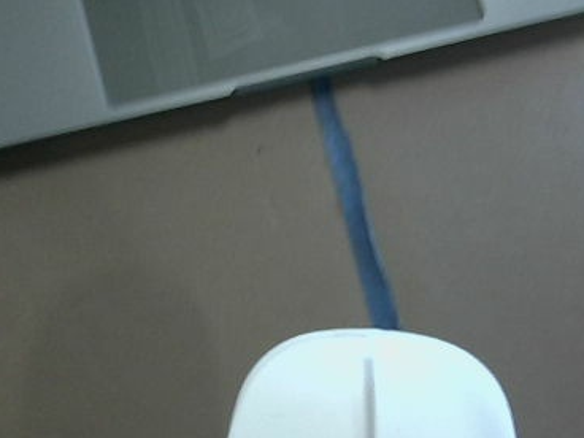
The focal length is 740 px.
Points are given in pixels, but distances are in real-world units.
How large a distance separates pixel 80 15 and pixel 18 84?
0.032 metres

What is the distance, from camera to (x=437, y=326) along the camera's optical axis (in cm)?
25.4

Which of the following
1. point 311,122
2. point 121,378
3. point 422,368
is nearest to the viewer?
point 422,368

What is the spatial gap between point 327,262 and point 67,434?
10.1 centimetres

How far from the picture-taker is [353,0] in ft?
0.876

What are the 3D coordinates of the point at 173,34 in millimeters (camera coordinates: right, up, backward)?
(-40, 63, -257)

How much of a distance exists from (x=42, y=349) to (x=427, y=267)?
0.433ft

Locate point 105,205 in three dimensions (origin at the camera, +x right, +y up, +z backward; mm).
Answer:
(-62, 4, -247)

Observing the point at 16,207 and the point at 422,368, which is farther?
the point at 16,207

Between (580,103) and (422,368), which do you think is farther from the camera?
(580,103)

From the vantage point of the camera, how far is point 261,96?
0.856 feet

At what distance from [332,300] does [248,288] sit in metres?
0.029

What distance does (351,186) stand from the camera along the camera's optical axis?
0.850ft

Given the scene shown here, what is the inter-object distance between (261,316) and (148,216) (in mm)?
51

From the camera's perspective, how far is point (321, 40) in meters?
0.263

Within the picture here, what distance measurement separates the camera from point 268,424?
0.124 meters

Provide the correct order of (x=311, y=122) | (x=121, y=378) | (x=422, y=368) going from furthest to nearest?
1. (x=311, y=122)
2. (x=121, y=378)
3. (x=422, y=368)

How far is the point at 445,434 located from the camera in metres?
0.122

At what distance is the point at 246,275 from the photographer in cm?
24.9

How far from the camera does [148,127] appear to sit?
25.4 centimetres

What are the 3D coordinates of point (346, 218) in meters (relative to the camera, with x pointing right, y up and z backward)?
(0.019, 0.000, -0.257)

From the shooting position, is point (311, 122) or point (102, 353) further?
point (311, 122)
